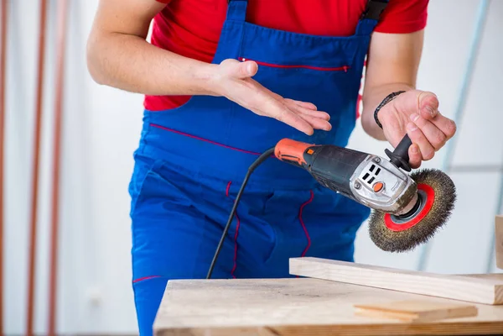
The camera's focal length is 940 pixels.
**Question:** Along its longest axis, how long is the angle grinder?
**Answer:** approximately 1.2 feet

**Question:** Does the grinder body fit in 0.1 feet of space side to side?
**Answer:** nope

**Question:** From the camera's point of view, which is nearer: the wooden plank at [416, 310] or the black power cord?
**Answer:** the wooden plank

**Question:** If I'm looking through this camera, how far away is the angle grinder?
**Answer:** approximately 5.4 feet

